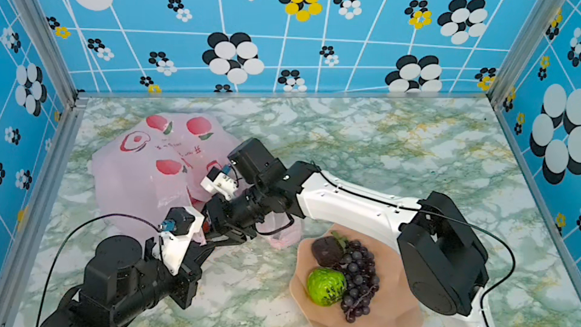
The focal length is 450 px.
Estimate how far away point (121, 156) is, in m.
0.88
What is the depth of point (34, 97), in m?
1.10
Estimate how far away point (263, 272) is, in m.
0.92
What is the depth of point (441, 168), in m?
1.08
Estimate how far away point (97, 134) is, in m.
1.15
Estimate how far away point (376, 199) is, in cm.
59.4
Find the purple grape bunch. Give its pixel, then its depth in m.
(360, 294), 0.830 m
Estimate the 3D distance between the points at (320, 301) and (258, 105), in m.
0.56
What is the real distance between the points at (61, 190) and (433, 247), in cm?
84.4
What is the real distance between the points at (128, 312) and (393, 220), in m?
0.38
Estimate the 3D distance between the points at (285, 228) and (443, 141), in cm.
58.7
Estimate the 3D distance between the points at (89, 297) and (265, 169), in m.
0.33
